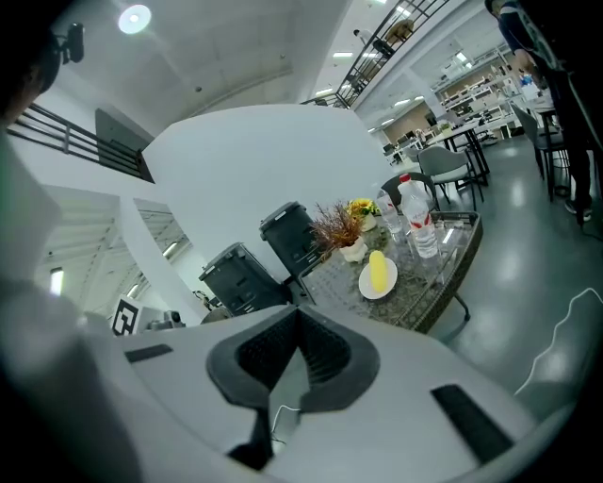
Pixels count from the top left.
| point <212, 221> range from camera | 192.8 centimetres |
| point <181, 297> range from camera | 120.3 centimetres |
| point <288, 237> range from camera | 151.1 centimetres |
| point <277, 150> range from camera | 198.3 centimetres |
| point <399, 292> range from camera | 33.3 centimetres |
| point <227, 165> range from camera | 186.7 centimetres |
